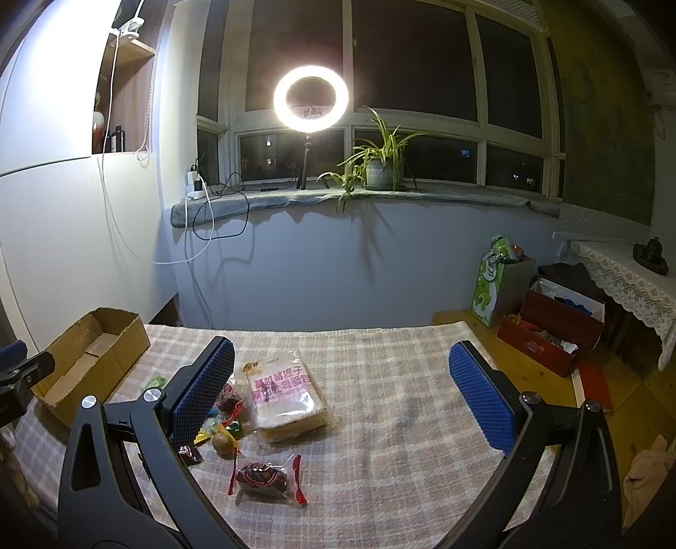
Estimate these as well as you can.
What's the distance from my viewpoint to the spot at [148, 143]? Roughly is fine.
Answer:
628 millimeters.
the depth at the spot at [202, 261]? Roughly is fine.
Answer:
About 819 millimeters.
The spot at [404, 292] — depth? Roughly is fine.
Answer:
Looks like 893 millimeters.
